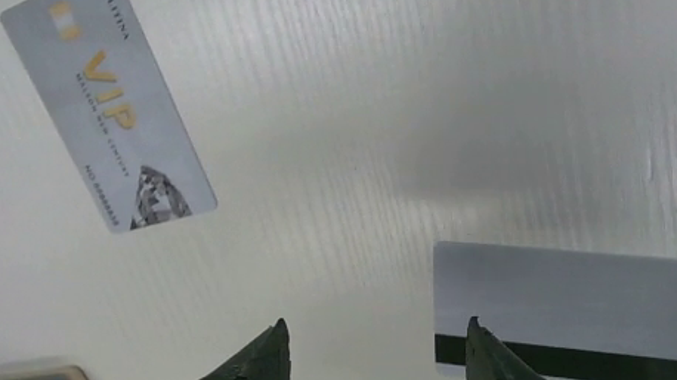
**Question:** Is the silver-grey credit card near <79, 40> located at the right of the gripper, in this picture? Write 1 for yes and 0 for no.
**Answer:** 0

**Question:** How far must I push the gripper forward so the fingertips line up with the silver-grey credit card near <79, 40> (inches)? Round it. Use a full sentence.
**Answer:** The forward distance from the fingertips along the gripper's axis to the silver-grey credit card near <79, 40> is 4 in.

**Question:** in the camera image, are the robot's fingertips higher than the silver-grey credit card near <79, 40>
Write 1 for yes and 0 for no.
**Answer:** 0.

